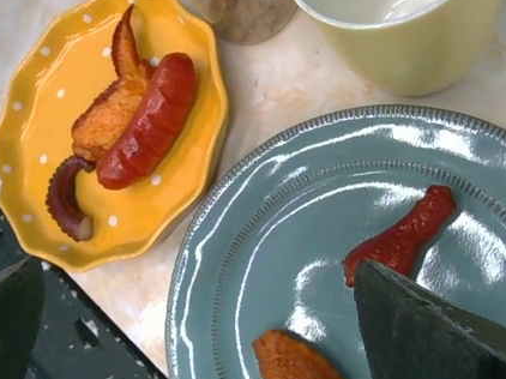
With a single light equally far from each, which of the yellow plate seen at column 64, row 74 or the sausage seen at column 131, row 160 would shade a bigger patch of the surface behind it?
The yellow plate
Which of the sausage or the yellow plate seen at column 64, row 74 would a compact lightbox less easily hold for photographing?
The yellow plate
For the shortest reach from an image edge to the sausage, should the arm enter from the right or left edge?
Left
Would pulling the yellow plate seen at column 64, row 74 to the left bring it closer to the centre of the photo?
No
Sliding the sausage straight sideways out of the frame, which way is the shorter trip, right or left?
Left
